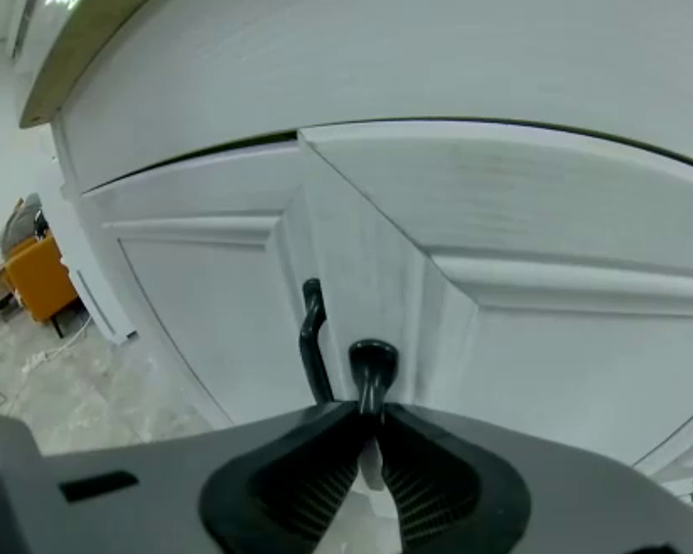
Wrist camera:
Query: What depth would a depth sensor at the camera report for point (x=398, y=74), in centimetres? Answer in JSON.
Result: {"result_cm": 6.3}
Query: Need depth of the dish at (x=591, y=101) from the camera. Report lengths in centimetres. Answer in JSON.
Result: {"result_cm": null}
Query: The white sink cabinet at (x=596, y=351) is how far from the camera, in centimetres? Answer in JSON.
Result: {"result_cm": 8.6}
